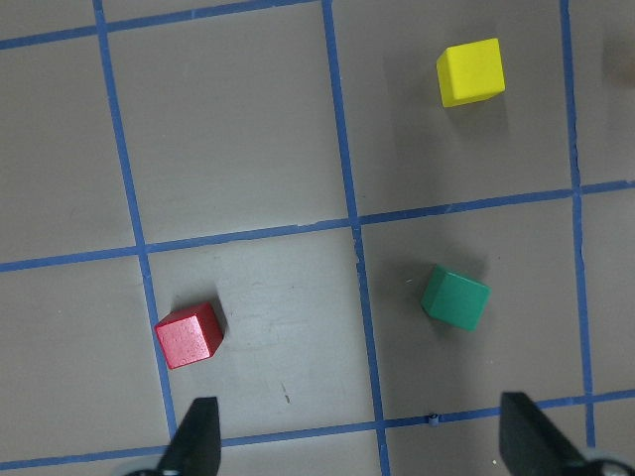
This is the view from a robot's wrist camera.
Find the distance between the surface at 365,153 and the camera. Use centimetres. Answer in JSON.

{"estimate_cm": 49.6}

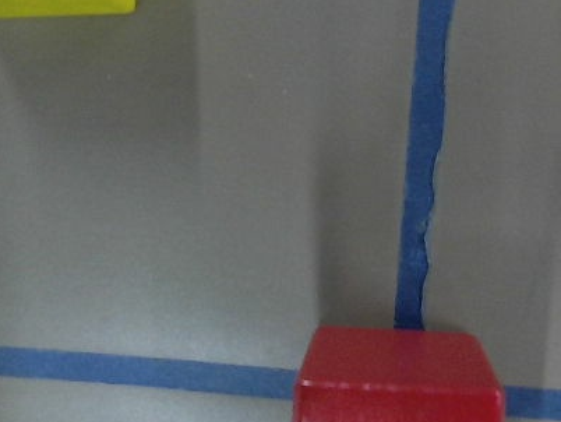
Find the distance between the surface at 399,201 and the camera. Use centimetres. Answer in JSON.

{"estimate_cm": 18.8}

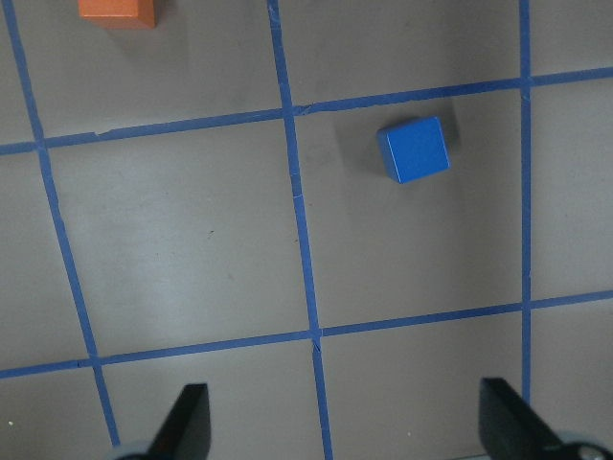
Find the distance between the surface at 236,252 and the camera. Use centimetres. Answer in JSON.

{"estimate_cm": 46.9}

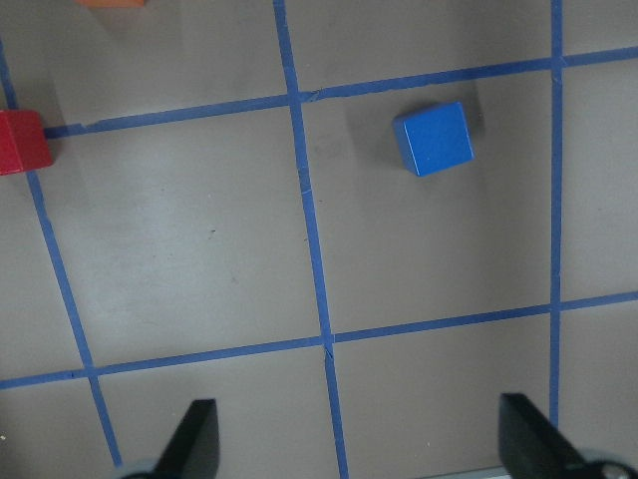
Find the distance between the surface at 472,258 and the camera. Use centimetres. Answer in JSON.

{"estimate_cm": 46.1}

